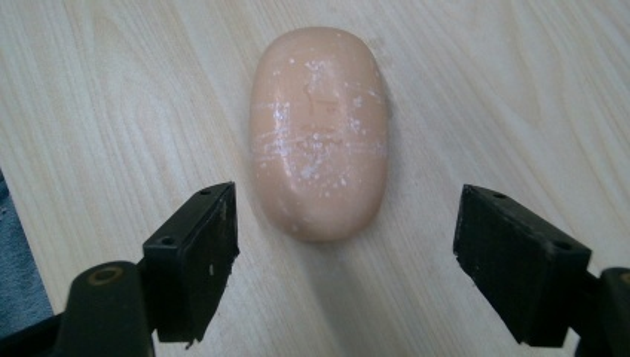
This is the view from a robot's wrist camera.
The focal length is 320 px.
The peach oval soap bar has a width of 6 cm.
Relative to the camera, the peach oval soap bar sits at a depth of 13 cm.
Tip to tip, the peach oval soap bar measures about 9 cm.
